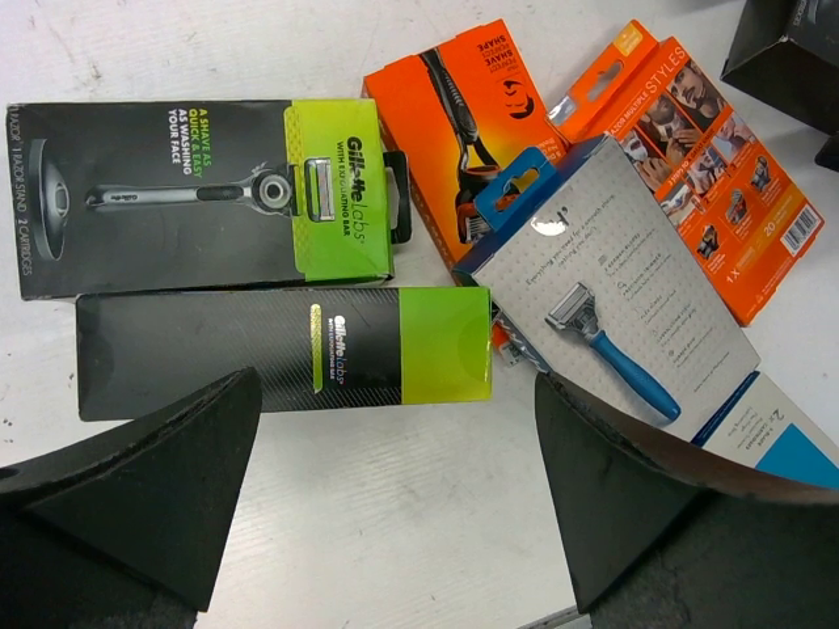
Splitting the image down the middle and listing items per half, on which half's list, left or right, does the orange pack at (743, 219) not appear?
left
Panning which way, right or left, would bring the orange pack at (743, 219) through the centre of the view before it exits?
right
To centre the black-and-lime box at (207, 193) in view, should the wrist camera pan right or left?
left
